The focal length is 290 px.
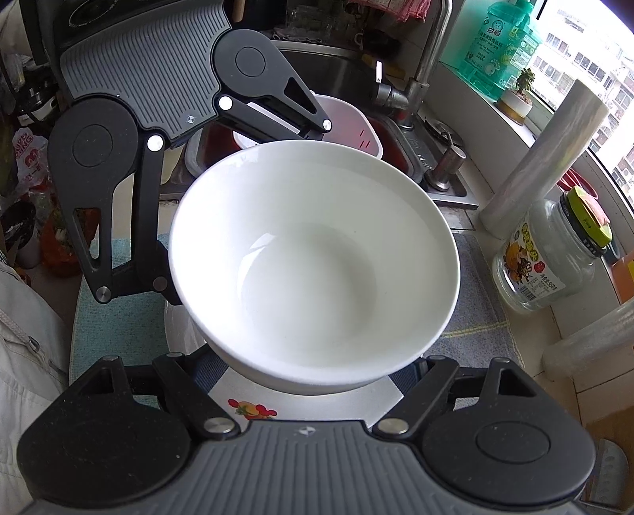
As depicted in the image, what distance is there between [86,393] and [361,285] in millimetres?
119

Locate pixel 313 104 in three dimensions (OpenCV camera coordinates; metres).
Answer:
(0.004, -0.096, 0.150)

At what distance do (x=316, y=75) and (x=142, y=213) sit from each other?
2.541 feet

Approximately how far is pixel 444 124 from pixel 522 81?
18.6cm

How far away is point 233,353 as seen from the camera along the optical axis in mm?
75

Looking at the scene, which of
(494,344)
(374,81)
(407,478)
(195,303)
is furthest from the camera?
(374,81)

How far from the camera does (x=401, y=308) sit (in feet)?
0.376

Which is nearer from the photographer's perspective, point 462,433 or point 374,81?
point 462,433

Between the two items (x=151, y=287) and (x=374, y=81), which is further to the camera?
(x=374, y=81)

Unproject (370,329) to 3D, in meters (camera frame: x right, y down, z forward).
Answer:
(0.027, 0.024, 0.121)

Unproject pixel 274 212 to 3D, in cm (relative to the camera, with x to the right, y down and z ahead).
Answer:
(-1.5, -2.8, 13.6)

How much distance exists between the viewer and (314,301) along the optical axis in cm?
13.2

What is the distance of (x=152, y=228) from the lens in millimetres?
112

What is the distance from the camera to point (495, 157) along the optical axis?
38.5cm

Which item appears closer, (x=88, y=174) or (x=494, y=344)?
(x=88, y=174)

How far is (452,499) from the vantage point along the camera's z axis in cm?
3.2

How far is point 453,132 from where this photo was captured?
0.456 meters

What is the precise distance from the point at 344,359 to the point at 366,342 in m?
0.011

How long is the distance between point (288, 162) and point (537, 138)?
0.324m

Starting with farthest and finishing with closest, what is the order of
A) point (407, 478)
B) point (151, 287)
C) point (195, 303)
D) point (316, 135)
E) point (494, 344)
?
point (494, 344), point (316, 135), point (151, 287), point (195, 303), point (407, 478)

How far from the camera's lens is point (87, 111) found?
0.079 metres

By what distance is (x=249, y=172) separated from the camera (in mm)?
120

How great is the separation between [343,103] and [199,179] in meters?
0.412
